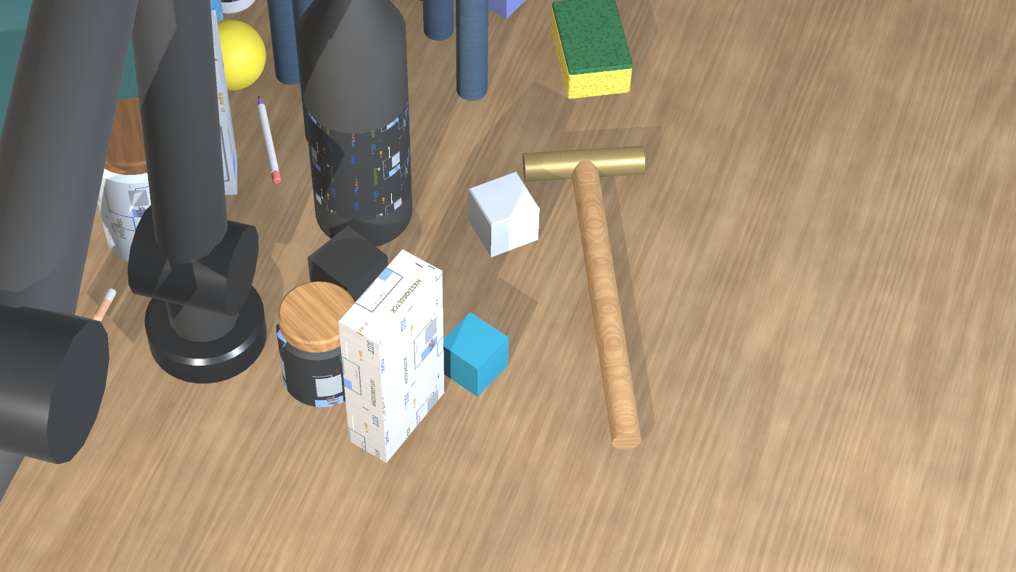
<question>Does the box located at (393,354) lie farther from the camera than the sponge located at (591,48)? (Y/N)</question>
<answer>N</answer>
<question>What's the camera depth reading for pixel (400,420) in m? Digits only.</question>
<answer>1.60</answer>
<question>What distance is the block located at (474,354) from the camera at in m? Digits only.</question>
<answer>1.63</answer>
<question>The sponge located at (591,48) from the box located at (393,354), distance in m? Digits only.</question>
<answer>0.46</answer>
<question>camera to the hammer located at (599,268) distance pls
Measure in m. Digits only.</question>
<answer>1.71</answer>
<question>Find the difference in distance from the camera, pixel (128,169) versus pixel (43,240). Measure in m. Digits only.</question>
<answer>0.59</answer>
